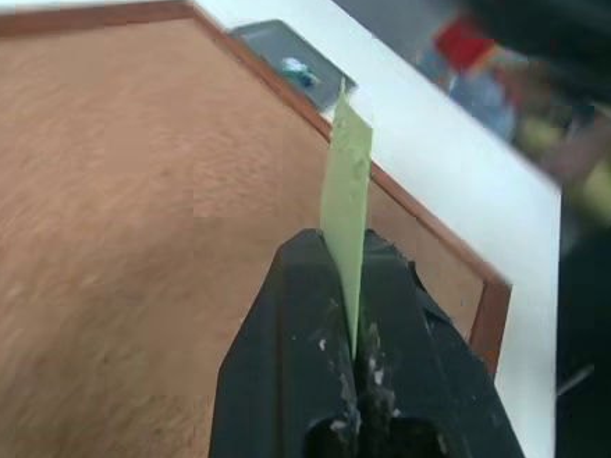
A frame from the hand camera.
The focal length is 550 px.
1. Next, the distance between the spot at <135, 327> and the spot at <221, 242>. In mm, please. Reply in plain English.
Straight-line distance, the spot at <135, 327> to the spot at <221, 242>: 61 mm.
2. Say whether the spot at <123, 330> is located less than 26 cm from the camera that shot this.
Yes.
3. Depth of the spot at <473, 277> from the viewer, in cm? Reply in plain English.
The camera sees the spot at <473, 277> at a depth of 35.1 cm.
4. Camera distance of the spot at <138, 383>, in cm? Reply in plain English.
Seen from the camera, the spot at <138, 383> lies at a depth of 16.7 cm.
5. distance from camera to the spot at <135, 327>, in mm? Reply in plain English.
The spot at <135, 327> lies at roughly 179 mm from the camera.
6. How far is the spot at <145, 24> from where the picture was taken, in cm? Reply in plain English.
From the viewpoint of this photo, the spot at <145, 24> is 32.0 cm away.
